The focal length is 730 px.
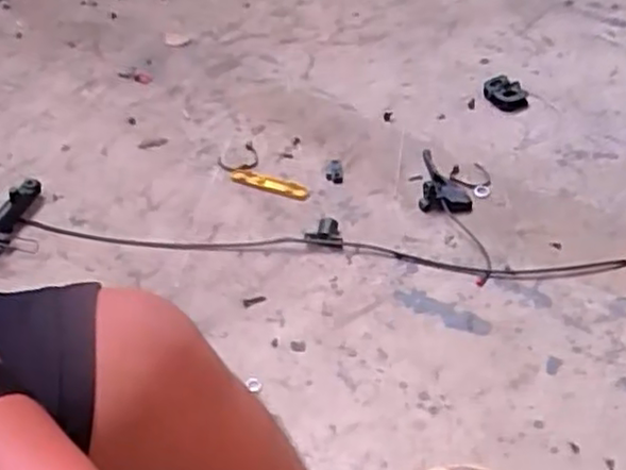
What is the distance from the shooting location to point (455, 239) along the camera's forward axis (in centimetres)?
116.4

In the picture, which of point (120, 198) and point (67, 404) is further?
point (120, 198)

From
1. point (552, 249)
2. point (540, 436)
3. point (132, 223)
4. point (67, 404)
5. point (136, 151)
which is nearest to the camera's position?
point (67, 404)

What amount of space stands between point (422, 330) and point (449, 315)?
1.83 inches

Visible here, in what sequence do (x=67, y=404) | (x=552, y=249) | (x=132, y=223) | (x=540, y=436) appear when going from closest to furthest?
(x=67, y=404) < (x=540, y=436) < (x=552, y=249) < (x=132, y=223)

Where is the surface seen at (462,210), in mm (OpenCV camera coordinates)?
(247, -41, 1194)

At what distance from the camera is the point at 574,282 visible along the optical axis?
1.072m

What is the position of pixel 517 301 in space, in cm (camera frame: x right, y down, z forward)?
(29.9, 9.7, 106.2)

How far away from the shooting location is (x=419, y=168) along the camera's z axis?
1.262 meters

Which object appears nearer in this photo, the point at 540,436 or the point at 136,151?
the point at 540,436

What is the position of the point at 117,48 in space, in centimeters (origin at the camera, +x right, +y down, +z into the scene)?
(-42.5, -40.6, 158.6)

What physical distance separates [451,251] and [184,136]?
56.0 cm

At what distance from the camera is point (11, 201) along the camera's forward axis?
1.289m

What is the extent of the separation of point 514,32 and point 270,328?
0.919m

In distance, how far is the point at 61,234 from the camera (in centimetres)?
124.9

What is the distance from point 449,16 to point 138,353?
141.2cm

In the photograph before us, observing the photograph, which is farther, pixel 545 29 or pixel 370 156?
pixel 545 29

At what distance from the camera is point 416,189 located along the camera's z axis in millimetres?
1241

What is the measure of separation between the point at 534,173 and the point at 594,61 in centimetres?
39.3

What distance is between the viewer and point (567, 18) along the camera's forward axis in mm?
1595

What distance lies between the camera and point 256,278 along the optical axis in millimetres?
1152

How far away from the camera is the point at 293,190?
126.0cm

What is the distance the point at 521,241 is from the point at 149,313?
81.7 centimetres
